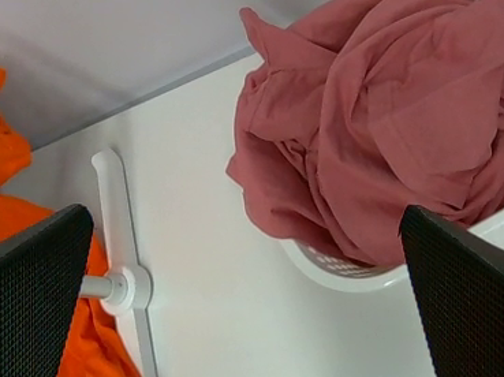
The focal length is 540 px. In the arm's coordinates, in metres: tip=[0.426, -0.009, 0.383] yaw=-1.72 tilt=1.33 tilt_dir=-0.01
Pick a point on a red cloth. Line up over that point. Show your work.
Red cloth: pixel (411, 93)
Where the gripper would land: (471, 318)
Offset right in the picture ≈ -0.004 m
Offset up in the picture ≈ 0.164 m
Picture right, in the arm's axes = (cos(yaw), sin(yaw)) = (cos(-1.72), sin(-1.72)) = (-0.149, -0.989)
Picture up, in the arm's axes = (-sin(yaw), cos(yaw)) = (0.989, -0.149)
Move = offset right · picture right + offset up · picture up = -0.004 · (-0.149, -0.989) + 0.164 · (0.989, -0.149) = (0.163, -0.020) m
New position = tip + move = (0.426, -0.009) + (0.163, -0.020) = (0.589, -0.029) m
Distance to move = √(0.163² + (-0.020)²) = 0.164 m
Lined up already (within 0.02 m)? 0.164 ≥ 0.02, so no
